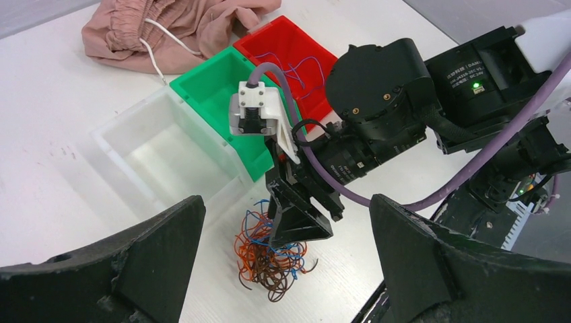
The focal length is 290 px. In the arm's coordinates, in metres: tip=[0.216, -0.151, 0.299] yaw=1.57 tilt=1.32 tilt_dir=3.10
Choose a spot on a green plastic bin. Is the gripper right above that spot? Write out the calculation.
Green plastic bin: pixel (207, 87)
Going straight down, the gripper lands at: (258, 261)
Gap right in the image ≈ -0.094 m
Gap up in the image ≈ 0.265 m
Image right, in the arm's axes = (cos(yaw), sin(yaw)) = (cos(1.57), sin(1.57)) = (0.001, 1.000)
Image up, in the arm's axes = (-sin(yaw), cos(yaw)) = (-1.000, 0.001)
Move = gap right × image right + gap up × image up = -0.094 × (0.001, 1.000) + 0.265 × (-1.000, 0.001) = (-0.265, -0.094) m
Target = tip + move = (0.216, -0.151) + (-0.265, -0.094) = (-0.049, -0.245) m
Length of the move = √((-0.265)² + (-0.094)²) = 0.281 m
Lined up (within 0.02 m)? 0.281 ≥ 0.02, so no
